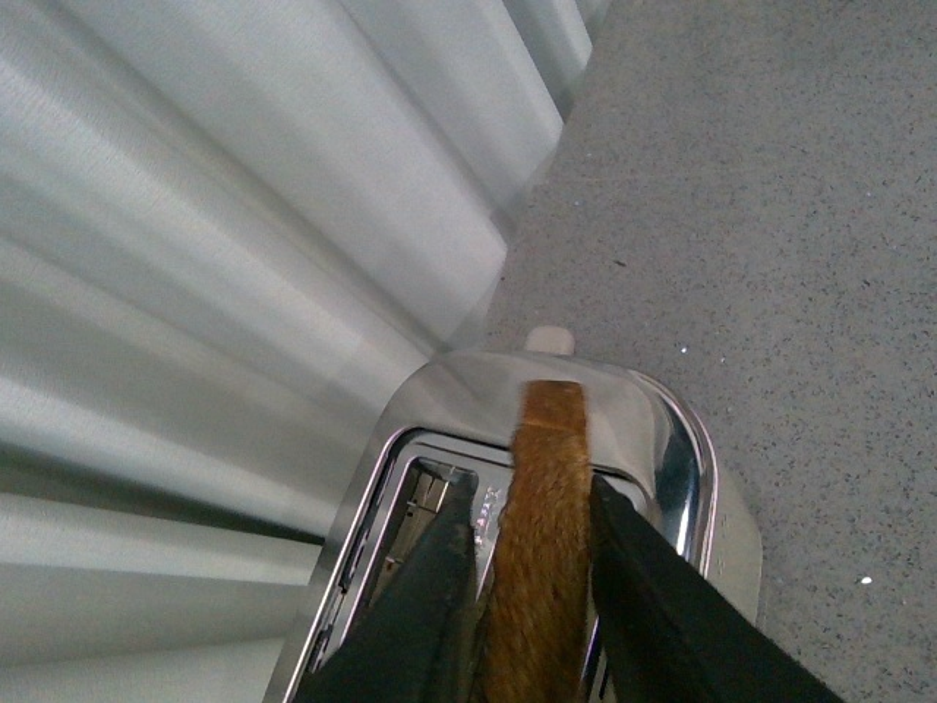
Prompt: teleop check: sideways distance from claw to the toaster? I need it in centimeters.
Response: Right 5.8cm

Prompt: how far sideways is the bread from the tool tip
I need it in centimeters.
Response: Right 0.3cm

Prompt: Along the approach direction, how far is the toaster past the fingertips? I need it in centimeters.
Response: 7.7cm

